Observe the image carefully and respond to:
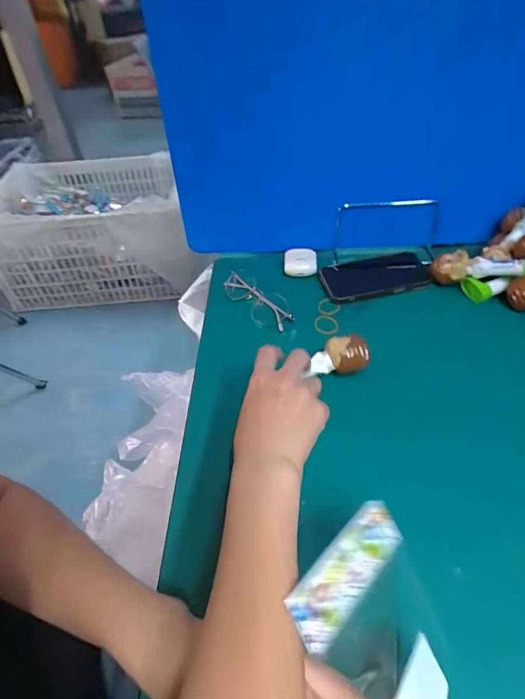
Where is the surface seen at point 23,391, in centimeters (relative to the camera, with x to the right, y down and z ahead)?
(-86.7, 15.4, 140.6)

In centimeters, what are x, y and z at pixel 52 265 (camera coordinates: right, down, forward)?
(-90.9, -36.3, 167.9)

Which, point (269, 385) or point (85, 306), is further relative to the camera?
point (85, 306)

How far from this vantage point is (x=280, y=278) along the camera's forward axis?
0.572 m

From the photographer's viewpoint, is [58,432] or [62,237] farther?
[62,237]

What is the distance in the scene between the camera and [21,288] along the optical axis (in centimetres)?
175.1

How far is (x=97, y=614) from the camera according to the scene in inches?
10.35

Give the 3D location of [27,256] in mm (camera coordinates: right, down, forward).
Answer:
(-992, -392, 1632)

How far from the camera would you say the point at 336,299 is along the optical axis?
0.534 meters

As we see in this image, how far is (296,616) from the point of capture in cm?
19.8

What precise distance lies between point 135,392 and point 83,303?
2.384 ft

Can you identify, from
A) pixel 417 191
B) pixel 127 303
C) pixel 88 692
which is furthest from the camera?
pixel 127 303

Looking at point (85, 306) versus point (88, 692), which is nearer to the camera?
point (88, 692)

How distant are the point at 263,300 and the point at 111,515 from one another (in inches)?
13.53

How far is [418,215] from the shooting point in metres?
0.611

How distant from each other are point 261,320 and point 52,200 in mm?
1800

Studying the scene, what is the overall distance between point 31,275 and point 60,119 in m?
0.929

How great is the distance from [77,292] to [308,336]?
160.0 cm

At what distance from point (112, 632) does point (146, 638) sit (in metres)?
0.024

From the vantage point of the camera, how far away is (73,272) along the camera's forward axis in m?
1.707

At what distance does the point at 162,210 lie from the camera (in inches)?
55.57

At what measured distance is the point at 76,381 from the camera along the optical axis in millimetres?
1421

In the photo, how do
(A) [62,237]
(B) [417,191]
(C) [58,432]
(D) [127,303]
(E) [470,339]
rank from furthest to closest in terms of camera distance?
1. (D) [127,303]
2. (A) [62,237]
3. (C) [58,432]
4. (B) [417,191]
5. (E) [470,339]
